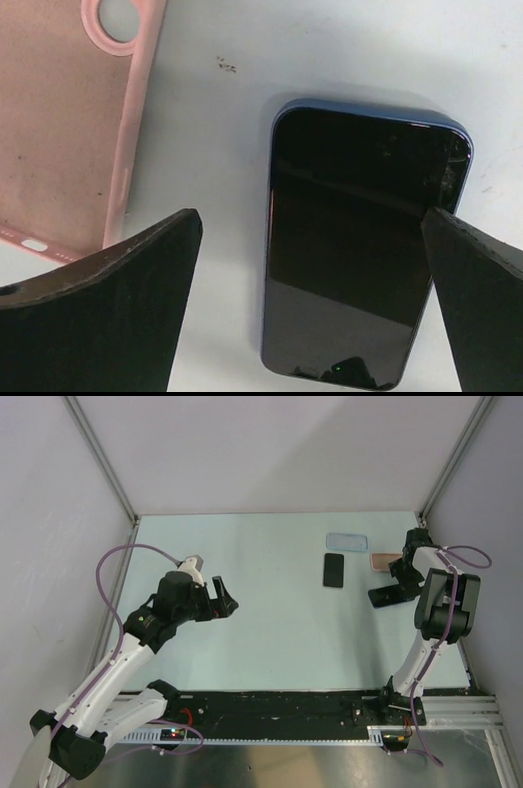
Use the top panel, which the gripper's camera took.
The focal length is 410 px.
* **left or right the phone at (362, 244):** right
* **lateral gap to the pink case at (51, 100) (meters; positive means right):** -0.104
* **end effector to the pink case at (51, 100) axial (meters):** 0.044
